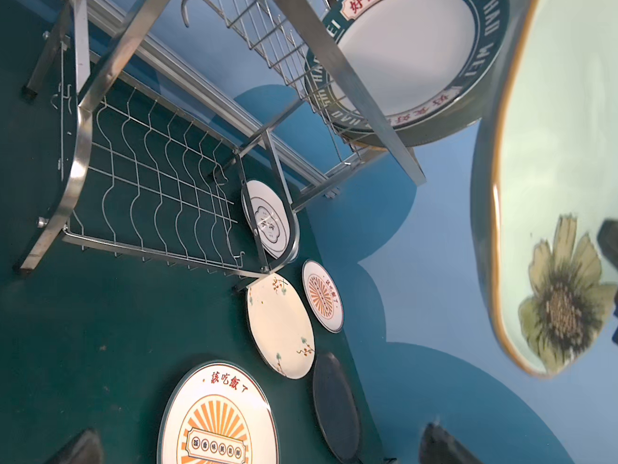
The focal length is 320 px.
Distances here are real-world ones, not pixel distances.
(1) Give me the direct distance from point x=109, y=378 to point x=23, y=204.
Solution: Roughly 18.9cm
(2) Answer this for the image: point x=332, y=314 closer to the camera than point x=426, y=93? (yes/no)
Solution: No
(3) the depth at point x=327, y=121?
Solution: Roughly 35.8cm
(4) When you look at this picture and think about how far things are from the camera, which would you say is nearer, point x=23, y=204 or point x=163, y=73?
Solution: Point x=23, y=204
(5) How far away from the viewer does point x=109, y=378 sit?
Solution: Roughly 28.9cm
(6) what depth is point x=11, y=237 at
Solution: Roughly 26.3cm
